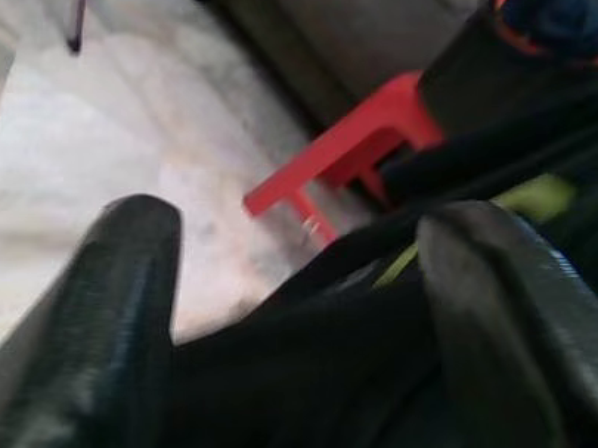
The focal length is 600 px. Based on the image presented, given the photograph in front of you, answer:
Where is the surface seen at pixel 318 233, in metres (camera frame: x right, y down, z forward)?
(0.037, 0.019, 1.220)

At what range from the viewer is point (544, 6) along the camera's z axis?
84.9 centimetres

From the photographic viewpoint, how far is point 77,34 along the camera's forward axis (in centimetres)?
115.3

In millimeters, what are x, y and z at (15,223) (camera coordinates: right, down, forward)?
(-433, -1, 881)

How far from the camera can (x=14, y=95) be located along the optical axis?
1001 millimetres

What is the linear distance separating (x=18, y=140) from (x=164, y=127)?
33.9 centimetres

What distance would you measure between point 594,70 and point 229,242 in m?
0.697

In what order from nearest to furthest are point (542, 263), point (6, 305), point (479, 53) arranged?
1. point (542, 263)
2. point (6, 305)
3. point (479, 53)

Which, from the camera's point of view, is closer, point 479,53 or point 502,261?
point 502,261

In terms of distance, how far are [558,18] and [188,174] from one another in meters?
0.719

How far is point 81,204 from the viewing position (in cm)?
98.5

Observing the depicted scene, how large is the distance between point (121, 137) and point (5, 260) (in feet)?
1.222

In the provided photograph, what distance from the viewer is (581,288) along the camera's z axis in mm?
74

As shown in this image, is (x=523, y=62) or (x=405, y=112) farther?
(x=405, y=112)

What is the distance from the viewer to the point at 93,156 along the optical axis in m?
1.056

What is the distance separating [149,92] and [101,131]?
0.670 ft

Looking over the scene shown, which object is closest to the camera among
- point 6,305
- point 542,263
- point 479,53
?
point 542,263

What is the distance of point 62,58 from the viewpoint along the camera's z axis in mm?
1135

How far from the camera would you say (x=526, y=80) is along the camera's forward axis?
3.016ft

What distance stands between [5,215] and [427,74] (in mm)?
763

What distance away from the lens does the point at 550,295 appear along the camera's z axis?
2.84 inches

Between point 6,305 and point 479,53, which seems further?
point 479,53

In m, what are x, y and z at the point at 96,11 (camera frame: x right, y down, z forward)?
(-0.458, -0.483, 1.291)
